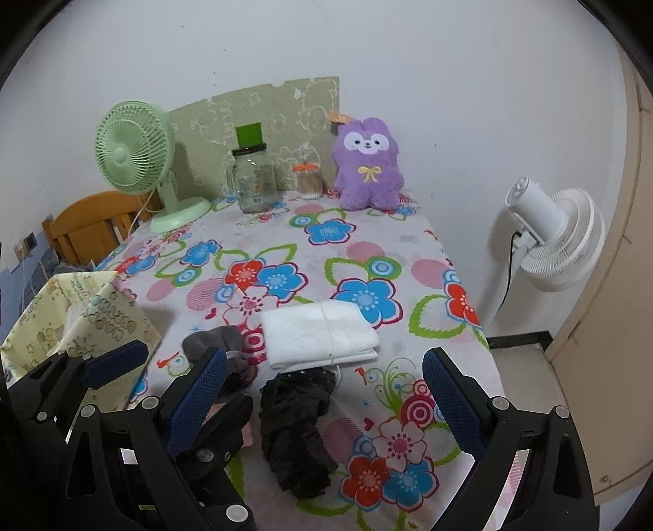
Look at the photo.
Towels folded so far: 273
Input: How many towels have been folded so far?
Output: So far, 273 towels have been folded.
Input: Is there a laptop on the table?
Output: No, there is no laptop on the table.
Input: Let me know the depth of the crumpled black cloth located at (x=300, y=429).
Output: Approx. 13.6 centimetres.
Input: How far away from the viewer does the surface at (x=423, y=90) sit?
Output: Approx. 42.3 centimetres.
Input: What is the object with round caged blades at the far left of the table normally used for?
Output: It is a fan, normally used to blow air and keep people cool.
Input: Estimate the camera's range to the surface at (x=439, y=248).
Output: Approx. 35.1 centimetres.
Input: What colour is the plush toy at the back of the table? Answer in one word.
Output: Purple
